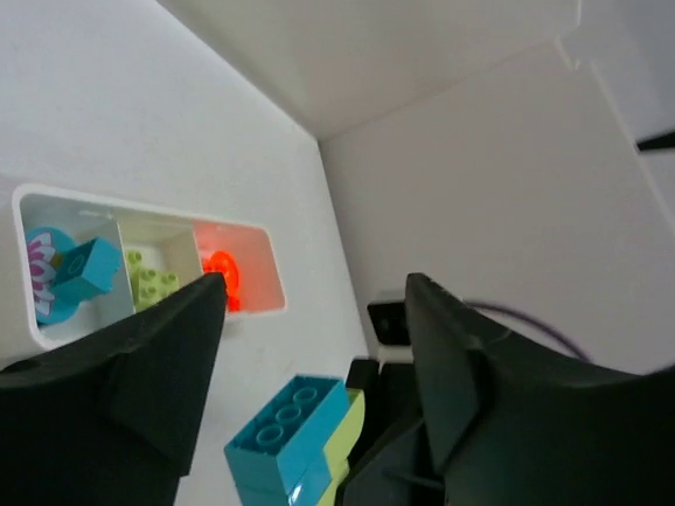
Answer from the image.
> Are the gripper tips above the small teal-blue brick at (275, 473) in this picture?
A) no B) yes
B
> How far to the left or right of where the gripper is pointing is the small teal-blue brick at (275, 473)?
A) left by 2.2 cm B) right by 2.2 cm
A
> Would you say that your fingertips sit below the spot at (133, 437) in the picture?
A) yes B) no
B
